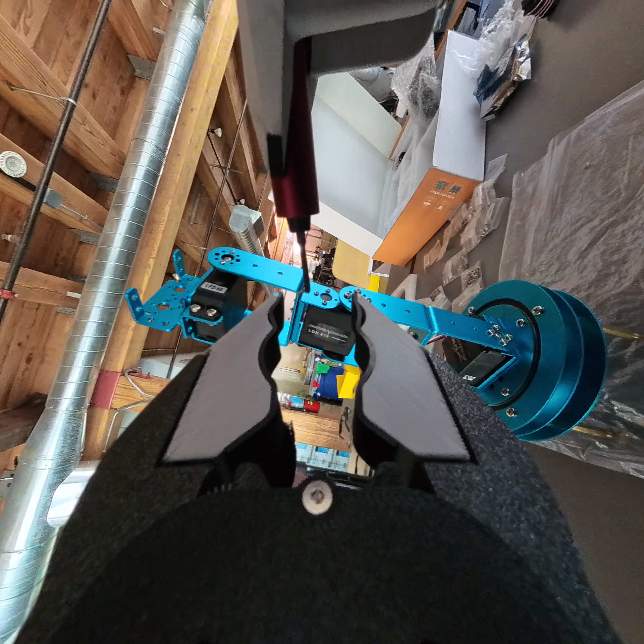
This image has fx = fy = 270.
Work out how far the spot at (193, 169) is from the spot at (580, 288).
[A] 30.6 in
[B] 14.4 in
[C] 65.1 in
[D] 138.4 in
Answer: D
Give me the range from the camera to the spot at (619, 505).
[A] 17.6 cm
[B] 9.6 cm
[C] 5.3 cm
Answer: A
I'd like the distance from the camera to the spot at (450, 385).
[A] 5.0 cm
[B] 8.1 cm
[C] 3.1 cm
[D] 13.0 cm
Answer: B
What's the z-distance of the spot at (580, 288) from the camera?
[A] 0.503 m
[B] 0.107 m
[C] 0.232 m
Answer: C
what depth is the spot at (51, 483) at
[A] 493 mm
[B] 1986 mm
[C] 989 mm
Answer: B
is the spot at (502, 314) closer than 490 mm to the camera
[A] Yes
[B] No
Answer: A
